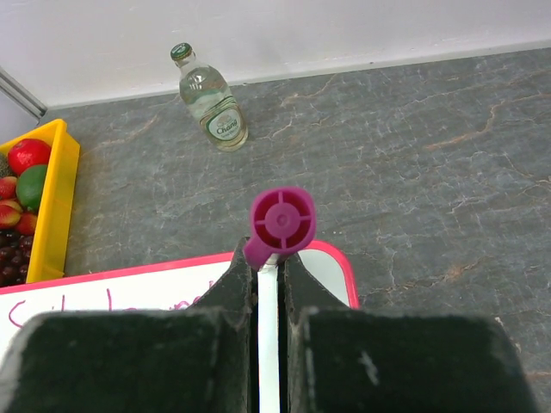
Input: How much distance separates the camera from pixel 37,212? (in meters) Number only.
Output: 0.559
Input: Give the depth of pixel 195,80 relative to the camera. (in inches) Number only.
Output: 17.2
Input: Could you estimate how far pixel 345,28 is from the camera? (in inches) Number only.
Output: 20.5
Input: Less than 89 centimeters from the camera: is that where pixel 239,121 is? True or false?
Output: true
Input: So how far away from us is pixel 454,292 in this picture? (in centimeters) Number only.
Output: 33.7
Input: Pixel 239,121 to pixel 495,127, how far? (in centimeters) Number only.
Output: 33.6
